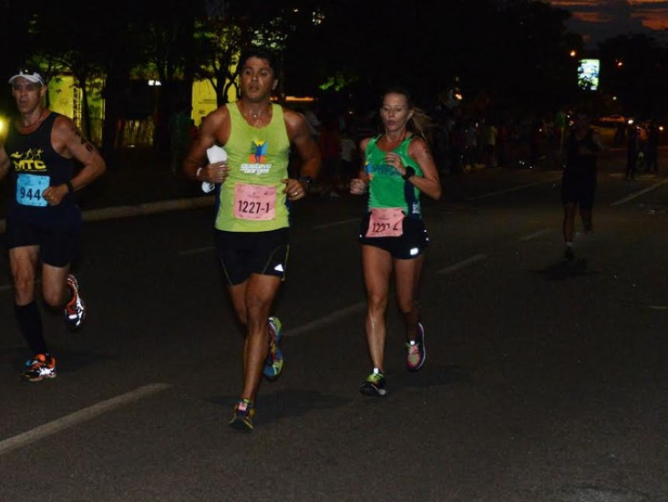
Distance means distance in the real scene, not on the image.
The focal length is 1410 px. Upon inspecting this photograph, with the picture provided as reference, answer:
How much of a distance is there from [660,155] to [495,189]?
35.5 meters

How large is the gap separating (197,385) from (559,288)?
20.2 ft

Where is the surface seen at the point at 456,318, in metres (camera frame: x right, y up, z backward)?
(1.00, -0.56, -11.57)

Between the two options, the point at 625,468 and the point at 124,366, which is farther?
the point at 124,366

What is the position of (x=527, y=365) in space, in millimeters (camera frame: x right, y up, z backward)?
(1274, -754, -9292)

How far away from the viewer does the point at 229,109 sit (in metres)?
7.38

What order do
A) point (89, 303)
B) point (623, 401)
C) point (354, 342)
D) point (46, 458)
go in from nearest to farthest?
point (46, 458)
point (623, 401)
point (354, 342)
point (89, 303)

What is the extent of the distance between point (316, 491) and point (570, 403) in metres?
2.53

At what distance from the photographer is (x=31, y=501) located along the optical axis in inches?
224

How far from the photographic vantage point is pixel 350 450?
675 centimetres

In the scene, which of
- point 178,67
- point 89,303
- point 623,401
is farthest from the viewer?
point 178,67

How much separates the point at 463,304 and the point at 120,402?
522 cm

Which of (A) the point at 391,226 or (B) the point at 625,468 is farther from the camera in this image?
(A) the point at 391,226

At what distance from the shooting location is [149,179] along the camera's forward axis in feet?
101

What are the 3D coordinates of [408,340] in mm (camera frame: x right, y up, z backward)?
(464, -558, -8761)

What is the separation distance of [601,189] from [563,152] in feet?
59.7

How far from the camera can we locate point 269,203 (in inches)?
288

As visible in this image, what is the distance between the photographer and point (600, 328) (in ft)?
36.4

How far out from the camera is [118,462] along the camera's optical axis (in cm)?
640

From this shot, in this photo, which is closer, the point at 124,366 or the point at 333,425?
the point at 333,425

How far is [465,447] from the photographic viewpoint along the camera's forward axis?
683 centimetres

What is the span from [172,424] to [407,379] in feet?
6.57

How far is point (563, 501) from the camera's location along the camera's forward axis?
5.85 m
